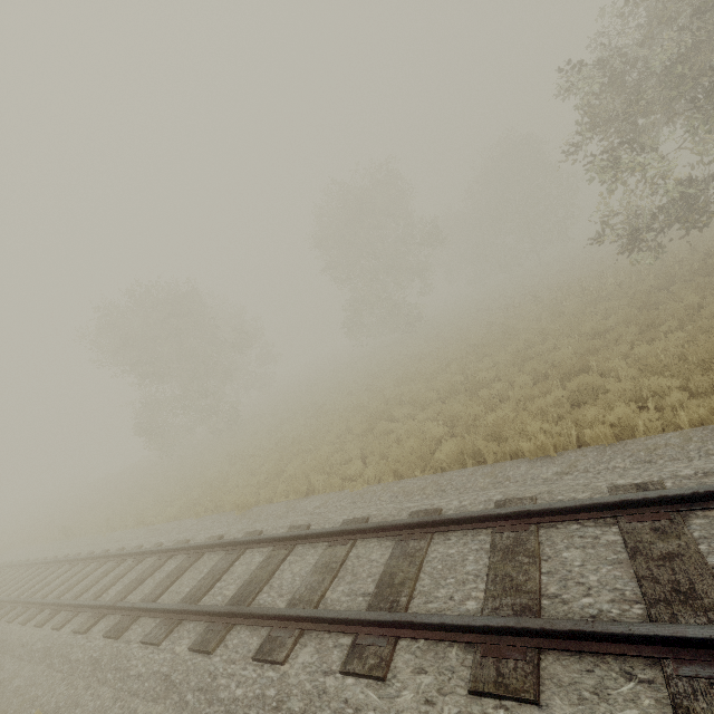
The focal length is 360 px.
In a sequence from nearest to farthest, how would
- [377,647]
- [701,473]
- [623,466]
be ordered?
[377,647] < [701,473] < [623,466]

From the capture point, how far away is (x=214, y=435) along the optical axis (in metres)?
26.9

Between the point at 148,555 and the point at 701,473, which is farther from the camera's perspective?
the point at 148,555

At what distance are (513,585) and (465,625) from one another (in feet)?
2.37

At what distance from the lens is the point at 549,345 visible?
39.5 ft

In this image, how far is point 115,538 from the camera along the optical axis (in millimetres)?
12930

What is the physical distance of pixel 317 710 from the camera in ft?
11.4

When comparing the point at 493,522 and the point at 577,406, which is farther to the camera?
the point at 577,406

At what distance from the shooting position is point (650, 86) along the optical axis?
1080cm

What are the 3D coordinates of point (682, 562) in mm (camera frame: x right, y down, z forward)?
(2888, 1828, 3170)

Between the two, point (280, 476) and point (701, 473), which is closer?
point (701, 473)

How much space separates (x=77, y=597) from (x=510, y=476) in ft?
34.6

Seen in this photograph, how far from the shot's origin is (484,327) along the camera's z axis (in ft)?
68.3

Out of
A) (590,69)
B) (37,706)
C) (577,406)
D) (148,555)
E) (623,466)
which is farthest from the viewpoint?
(590,69)

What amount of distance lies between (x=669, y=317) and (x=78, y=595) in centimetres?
1648

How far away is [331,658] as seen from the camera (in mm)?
3914

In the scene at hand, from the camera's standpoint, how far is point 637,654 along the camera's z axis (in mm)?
2676

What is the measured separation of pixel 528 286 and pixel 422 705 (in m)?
29.9

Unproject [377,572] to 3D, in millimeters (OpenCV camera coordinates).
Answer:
(282, 2950, 4879)

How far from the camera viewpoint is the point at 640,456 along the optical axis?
4.94 m

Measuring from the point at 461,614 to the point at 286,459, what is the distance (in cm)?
1029

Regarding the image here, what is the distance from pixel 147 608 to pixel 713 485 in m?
8.38

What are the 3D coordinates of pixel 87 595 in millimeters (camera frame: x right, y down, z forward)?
(-6562, 5801, 8695)
